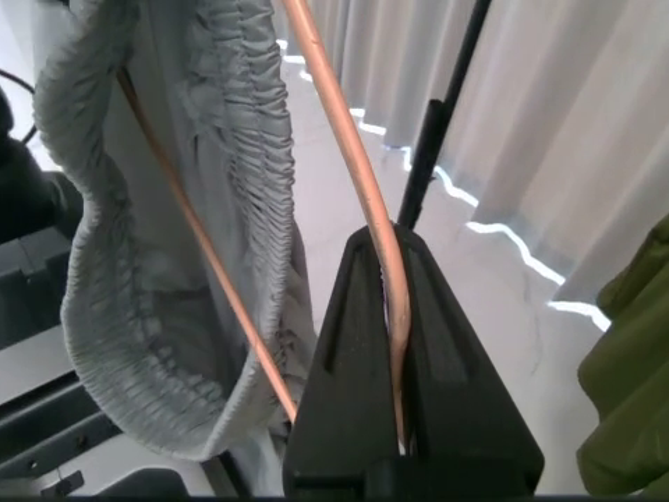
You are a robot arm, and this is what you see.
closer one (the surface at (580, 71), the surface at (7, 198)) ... the surface at (7, 198)
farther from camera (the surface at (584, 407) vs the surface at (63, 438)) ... the surface at (584, 407)
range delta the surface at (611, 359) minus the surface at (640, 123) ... -17.5 inches
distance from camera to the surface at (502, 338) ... 54.0 inches
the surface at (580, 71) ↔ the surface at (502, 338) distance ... 31.5 inches
